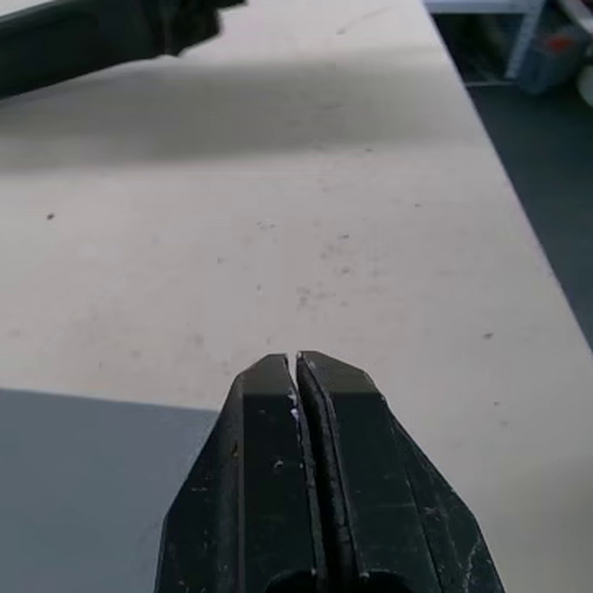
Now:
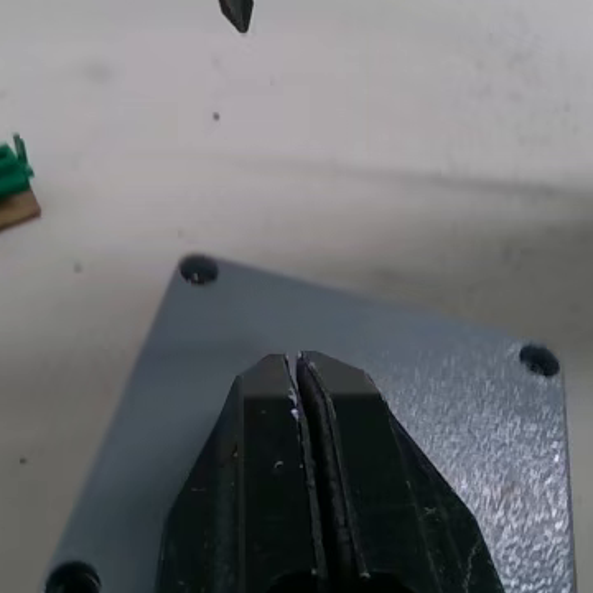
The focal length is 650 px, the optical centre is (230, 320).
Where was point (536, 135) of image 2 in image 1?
[340, 182]
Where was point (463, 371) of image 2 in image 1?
[162, 454]
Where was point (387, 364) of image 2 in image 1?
[100, 459]
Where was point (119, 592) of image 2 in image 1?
out of view
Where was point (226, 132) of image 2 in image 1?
[59, 229]
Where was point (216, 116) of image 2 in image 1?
[50, 215]
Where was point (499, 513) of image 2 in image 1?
hidden
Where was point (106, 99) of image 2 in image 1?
out of view
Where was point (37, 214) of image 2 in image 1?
out of view
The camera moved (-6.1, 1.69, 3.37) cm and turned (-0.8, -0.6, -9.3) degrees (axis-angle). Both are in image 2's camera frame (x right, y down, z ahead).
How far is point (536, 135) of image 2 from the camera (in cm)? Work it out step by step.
In image 1: (340, 182)
Lens distortion: small
Corrected for the turn = (340, 182) rotated by (0.8, 0.6, 9.3) degrees = (369, 193)
Parallax in x = 369 - 536 = -167 px
Pixels from centre = 369 - 230 = 139 px
Depth = (focal length * move right - pixels from centre * move ahead) / parallax = (650 * (-6.1) - 139 * 3.37) / (-167) = (-3965 - 468.43) / (-167) = -4433.43 / (-167) = 26.5 cm
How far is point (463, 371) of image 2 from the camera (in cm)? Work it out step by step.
In image 1: (162, 454)
Lens distortion: small
Corrected for the turn = (162, 454) rotated by (0.8, 0.6, 9.3) degrees = (149, 432)
Parallax in x = 149 - 463 = -314 px
Pixels from centre = 149 - 230 = -81 px
Depth = (focal length * move right - pixels from centre * move ahead) / parallax = (650 * (-6.1) - (-81) * 3.37) / (-314) = (-3965 - (-272.97)) / (-314) = -3692.03 / (-314) = 11.8 cm
